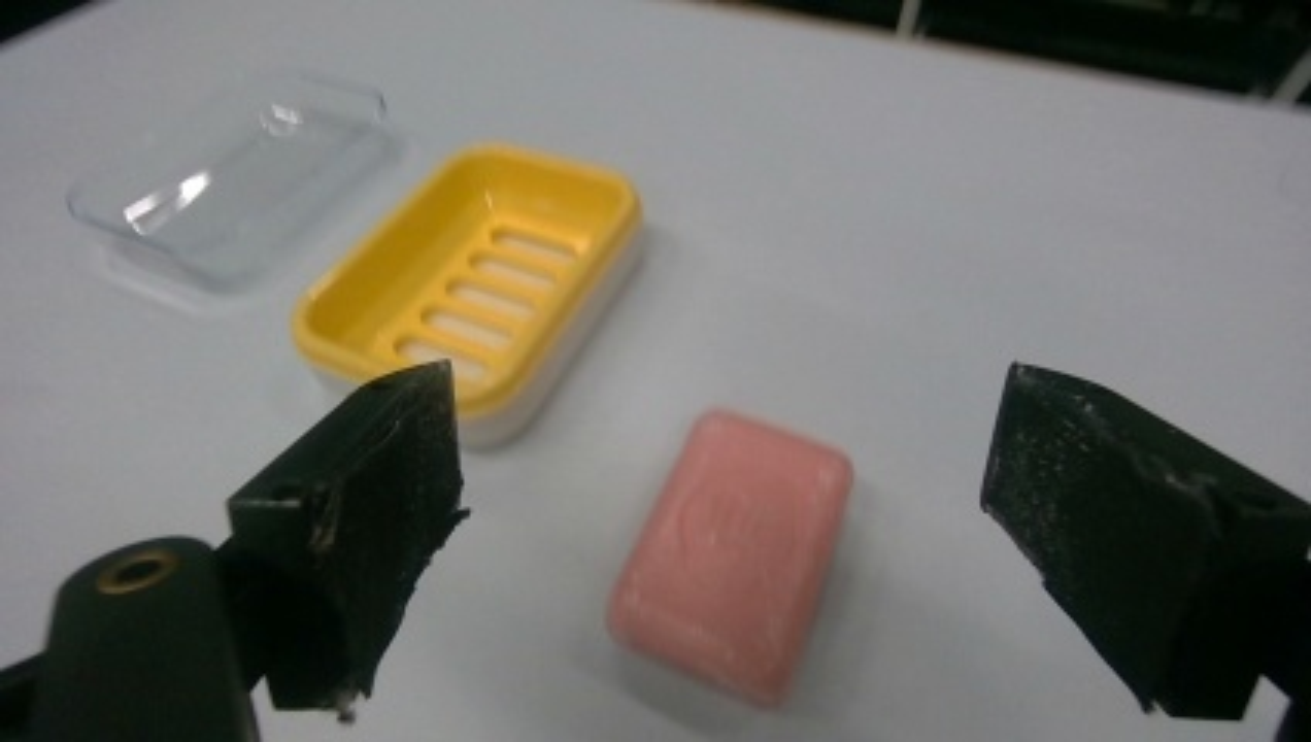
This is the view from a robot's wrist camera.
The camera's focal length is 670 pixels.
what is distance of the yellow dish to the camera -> 28.3 centimeters
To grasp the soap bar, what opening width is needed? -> 5.1 centimeters
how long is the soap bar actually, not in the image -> 7.6 centimeters
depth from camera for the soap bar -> 18.6 centimeters
